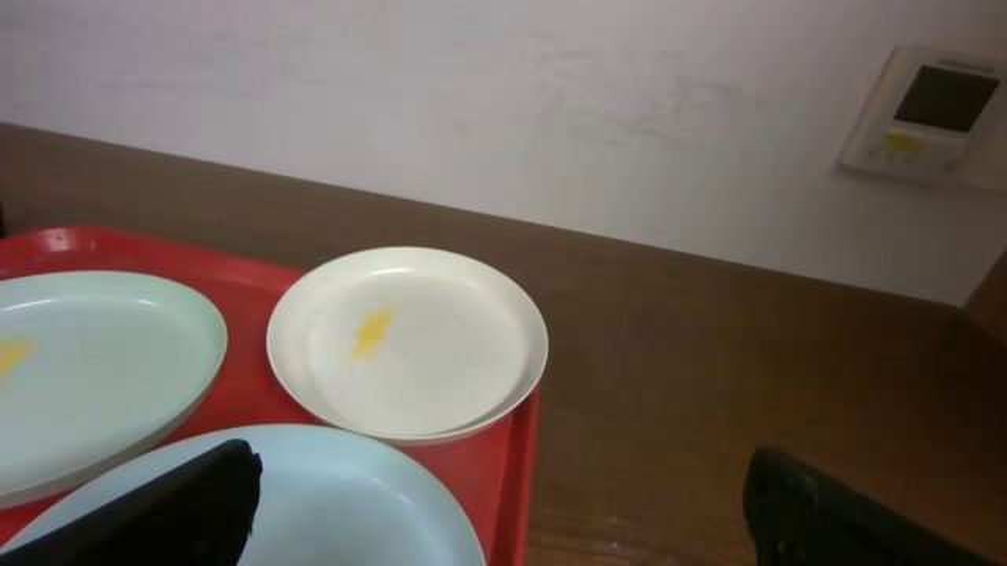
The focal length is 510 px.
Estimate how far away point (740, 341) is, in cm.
46.8
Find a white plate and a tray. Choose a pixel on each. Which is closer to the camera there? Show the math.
White plate: pixel (406, 343), depth ≈ 36.3 cm
Tray: pixel (480, 464), depth ≈ 29.5 cm
Compare the depths: 29.5 < 36.3
Answer: tray
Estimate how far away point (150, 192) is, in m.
0.522
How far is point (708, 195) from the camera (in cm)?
59.1
